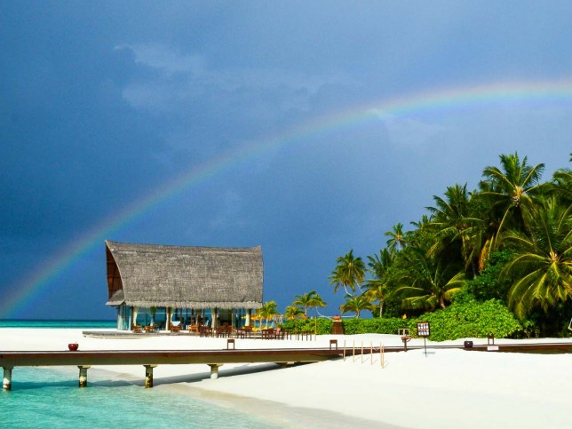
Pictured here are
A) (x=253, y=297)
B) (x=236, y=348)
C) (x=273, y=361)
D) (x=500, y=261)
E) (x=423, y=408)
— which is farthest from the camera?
(x=253, y=297)

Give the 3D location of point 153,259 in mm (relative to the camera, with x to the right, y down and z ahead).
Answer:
(-8365, 2848, 48223)

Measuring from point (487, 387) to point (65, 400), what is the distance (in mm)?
12015

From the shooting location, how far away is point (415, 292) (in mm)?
42368

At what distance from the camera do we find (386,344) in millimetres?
32432

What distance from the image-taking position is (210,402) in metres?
20.5

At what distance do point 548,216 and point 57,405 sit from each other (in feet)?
74.0

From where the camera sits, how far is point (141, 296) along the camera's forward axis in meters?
47.0

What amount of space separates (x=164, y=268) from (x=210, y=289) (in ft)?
10.6

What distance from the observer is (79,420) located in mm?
18342

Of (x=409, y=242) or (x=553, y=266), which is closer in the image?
(x=553, y=266)

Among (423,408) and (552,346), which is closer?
(423,408)

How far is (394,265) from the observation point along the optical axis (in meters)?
48.0

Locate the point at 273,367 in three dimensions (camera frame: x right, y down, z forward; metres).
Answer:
(-0.41, 5.27, 26.08)

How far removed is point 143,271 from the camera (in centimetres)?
4748

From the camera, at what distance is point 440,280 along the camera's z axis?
42013 mm

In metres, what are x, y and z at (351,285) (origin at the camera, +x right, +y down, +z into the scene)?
(6.30, 6.81, 71.20)

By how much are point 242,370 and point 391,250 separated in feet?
124

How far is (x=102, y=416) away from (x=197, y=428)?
3.63 metres

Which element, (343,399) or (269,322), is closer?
(343,399)

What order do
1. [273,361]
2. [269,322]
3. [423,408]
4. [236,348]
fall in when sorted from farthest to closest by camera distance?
[269,322], [236,348], [273,361], [423,408]

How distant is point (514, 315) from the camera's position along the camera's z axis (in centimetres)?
3413

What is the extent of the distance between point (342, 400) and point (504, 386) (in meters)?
4.07
